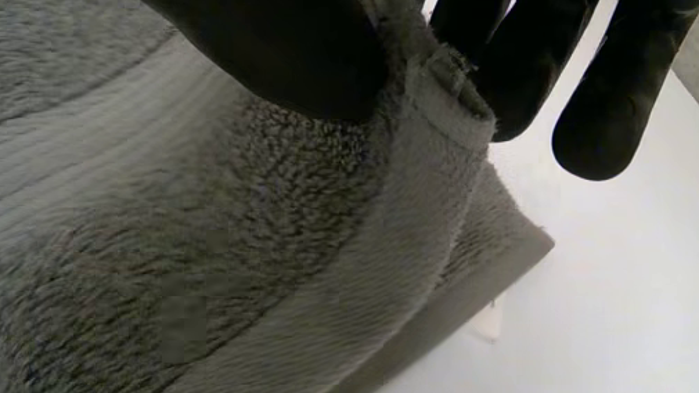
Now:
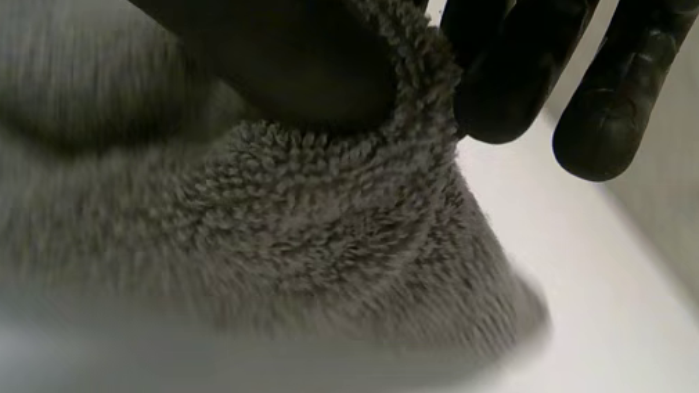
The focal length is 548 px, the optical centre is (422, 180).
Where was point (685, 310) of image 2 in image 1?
[688, 102]
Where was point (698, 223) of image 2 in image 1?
out of view
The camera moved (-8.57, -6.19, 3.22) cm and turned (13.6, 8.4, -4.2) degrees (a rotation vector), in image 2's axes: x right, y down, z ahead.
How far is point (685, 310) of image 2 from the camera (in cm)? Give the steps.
Same point in image 1: (688, 102)
Lens distortion: small
Without the rotation = (688, 102) rotated by (-13.6, -8.4, 4.2) degrees = (594, 249)
Parallax in x = 594 - 685 = -91 px
Pixels from centre = 594 - 422 = 172 px
Depth = (focal length · move right - pixels from centre · move ahead) / parallax = (548 · (-8.57) - 172 · 3.22) / (-91) = (-4696.36 - 553.84) / (-91) = -5250.2 / (-91) = 57.7 cm
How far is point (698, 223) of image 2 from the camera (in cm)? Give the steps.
Same point in image 1: out of view, so can't triangulate
Depth ≈ 58.9 cm
